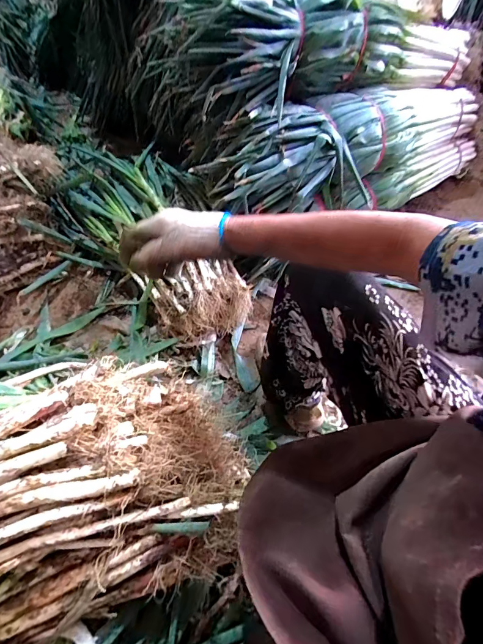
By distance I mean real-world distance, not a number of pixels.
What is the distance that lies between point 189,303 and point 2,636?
0.599 metres

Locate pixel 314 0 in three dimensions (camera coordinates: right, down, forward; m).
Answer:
(0.176, -0.779, 0.811)

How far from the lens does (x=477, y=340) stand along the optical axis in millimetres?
299

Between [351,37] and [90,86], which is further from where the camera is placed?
[90,86]

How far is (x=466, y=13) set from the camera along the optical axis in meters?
1.138

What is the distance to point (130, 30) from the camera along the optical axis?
1.340 metres

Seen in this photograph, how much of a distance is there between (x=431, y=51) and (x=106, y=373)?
126.1 centimetres

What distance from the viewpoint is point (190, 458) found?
20.13 inches

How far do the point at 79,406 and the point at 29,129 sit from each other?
3.711ft

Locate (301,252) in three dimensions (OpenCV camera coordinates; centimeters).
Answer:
(7.0, -8.2, 41.6)

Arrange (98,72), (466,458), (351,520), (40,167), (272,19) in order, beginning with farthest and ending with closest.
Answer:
(98,72), (40,167), (272,19), (351,520), (466,458)

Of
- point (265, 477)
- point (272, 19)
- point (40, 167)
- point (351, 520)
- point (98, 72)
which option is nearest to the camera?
point (351, 520)

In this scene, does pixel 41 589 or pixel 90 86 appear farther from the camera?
pixel 90 86

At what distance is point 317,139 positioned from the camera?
0.842 m

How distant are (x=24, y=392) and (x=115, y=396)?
324mm

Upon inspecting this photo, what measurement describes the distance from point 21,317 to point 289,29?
40.96 inches

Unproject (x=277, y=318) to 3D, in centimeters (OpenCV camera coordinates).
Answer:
(6.8, -0.9, 66.9)

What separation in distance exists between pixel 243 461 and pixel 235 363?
0.812 feet

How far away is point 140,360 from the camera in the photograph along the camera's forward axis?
2.971 ft

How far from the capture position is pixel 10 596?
45.6cm

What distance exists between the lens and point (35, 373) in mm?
814

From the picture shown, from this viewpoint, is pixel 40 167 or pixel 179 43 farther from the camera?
pixel 40 167

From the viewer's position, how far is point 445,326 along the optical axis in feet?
1.104
